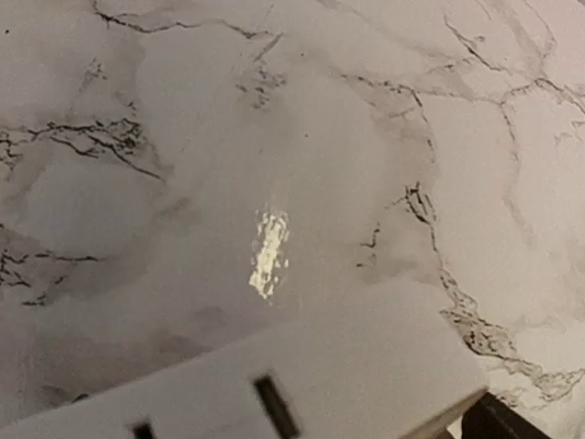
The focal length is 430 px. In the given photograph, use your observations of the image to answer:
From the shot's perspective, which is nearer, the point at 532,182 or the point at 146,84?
the point at 146,84

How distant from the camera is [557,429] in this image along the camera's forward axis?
141 millimetres

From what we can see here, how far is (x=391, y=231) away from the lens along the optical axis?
12.8 centimetres

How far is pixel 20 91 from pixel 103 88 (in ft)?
0.083

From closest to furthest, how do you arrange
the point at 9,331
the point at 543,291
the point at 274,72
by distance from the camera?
the point at 9,331
the point at 274,72
the point at 543,291

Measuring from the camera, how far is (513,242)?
0.142 m

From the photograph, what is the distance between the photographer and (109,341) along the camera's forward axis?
4.02 inches

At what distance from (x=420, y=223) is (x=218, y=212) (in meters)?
0.063

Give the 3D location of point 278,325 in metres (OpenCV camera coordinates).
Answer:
(-0.004, 0.029, 0.115)

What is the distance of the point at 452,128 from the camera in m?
0.140

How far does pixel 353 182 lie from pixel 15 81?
10.5 centimetres

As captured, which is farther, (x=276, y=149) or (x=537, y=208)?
(x=537, y=208)

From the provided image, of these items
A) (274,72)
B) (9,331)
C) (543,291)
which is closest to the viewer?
(9,331)

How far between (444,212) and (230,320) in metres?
0.076

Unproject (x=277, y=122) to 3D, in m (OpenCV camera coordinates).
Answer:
(-0.004, -0.028, 0.122)

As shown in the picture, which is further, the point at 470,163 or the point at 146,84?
the point at 470,163

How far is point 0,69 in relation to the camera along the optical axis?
0.330 feet

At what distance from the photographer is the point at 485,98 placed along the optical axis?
14.7 centimetres

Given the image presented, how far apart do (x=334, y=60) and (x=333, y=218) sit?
0.051 m

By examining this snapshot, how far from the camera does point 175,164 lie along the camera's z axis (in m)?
0.113

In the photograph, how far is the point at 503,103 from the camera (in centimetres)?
14.9

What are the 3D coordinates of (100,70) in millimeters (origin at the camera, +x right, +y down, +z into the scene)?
(-55, -43, 109)

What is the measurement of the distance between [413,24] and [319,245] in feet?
0.292
